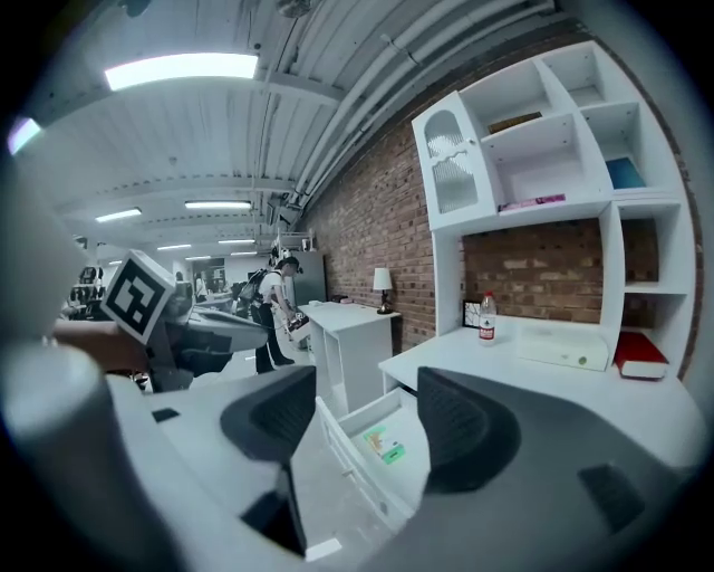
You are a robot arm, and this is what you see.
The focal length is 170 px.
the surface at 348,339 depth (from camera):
1130 mm
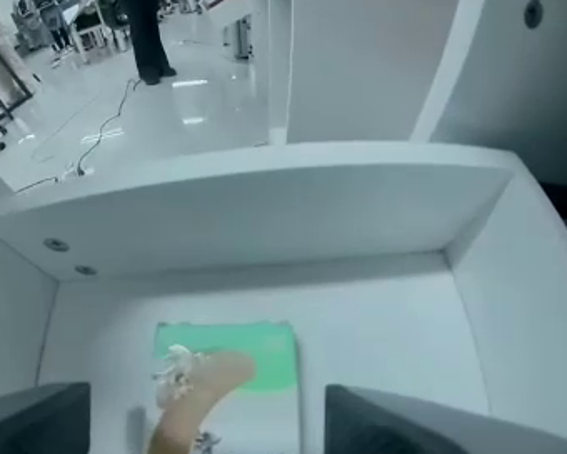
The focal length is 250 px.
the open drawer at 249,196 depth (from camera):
108 mm
